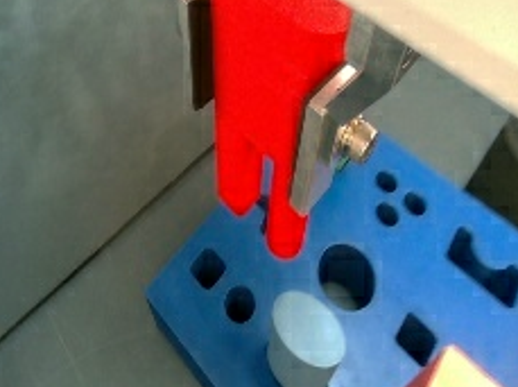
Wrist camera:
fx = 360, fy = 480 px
Q1. What distance is the grey cylinder @ (306, 345) from the camera at? Reply in plain English.
A1. Maybe 193 mm.

Q2. Tell me the actual length of the grey cylinder @ (306, 345). Reply in plain English.
A2. I'd guess 53 mm.

